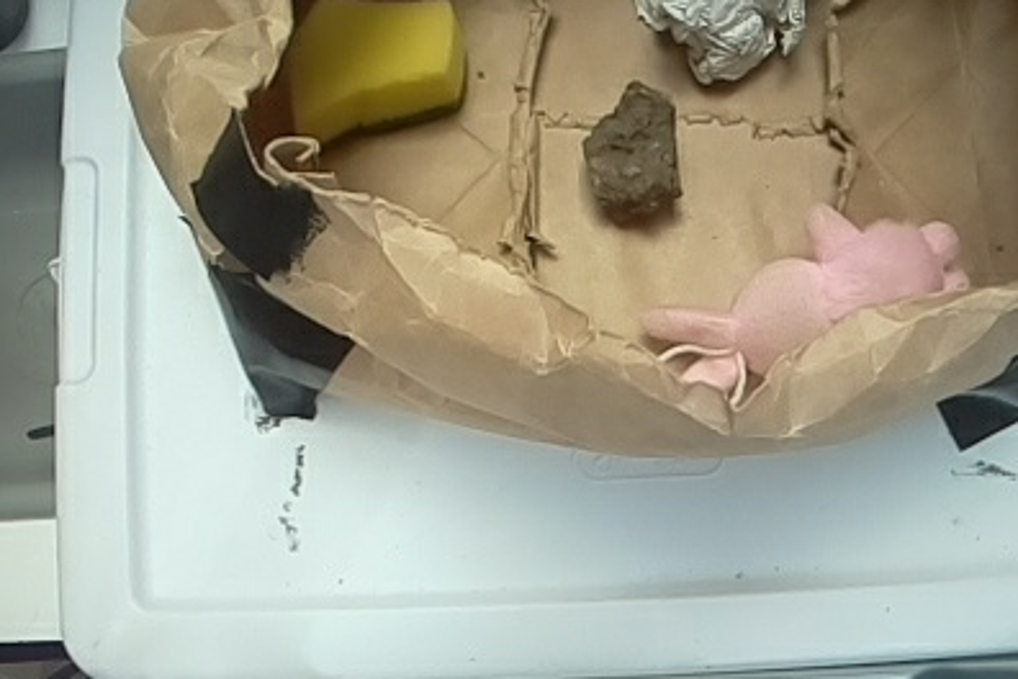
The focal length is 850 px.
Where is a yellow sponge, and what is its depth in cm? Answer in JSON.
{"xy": [371, 63], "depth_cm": 26.8}
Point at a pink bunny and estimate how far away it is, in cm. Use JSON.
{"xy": [885, 263], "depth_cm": 24.3}
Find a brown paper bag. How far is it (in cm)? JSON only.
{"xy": [965, 88], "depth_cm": 28.9}
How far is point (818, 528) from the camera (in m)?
0.276
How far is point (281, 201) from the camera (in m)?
0.168
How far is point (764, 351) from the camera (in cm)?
25.5
